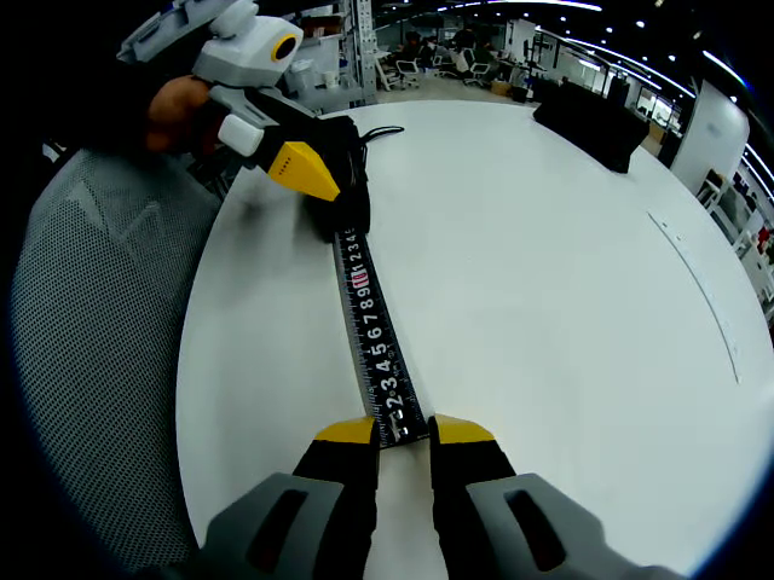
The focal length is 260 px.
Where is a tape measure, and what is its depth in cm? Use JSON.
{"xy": [388, 393], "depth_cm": 12.2}
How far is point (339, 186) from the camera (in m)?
0.16
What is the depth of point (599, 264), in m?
0.18
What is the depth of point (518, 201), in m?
0.23
